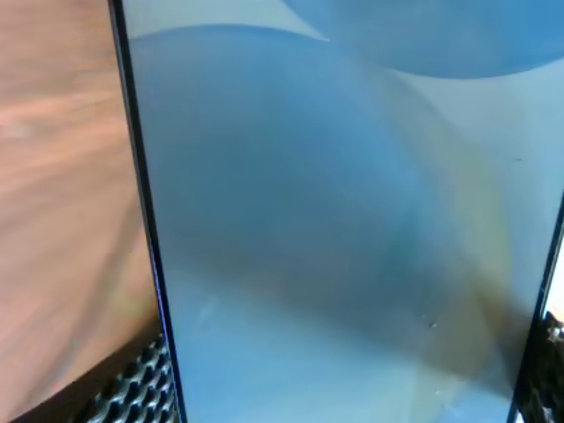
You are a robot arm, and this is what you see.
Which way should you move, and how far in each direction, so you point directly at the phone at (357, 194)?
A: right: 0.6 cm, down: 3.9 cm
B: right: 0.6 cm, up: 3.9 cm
B
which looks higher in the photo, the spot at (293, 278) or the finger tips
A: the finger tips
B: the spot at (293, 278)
B
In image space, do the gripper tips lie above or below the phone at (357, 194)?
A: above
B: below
B
